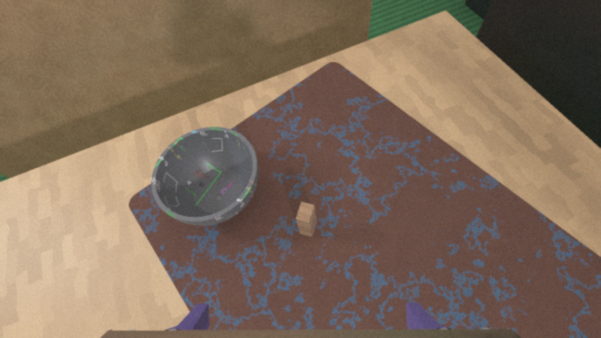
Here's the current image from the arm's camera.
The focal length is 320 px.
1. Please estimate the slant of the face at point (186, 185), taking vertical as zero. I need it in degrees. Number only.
43
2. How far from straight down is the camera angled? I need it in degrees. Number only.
29
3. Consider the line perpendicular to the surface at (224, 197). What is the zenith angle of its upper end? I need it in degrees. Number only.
0
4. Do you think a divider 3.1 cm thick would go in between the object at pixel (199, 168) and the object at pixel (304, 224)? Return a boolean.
True
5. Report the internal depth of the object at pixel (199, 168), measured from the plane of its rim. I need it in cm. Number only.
5.4
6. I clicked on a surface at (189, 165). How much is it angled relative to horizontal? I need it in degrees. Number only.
56
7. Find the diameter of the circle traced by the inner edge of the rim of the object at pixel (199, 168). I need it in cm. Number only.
11.7
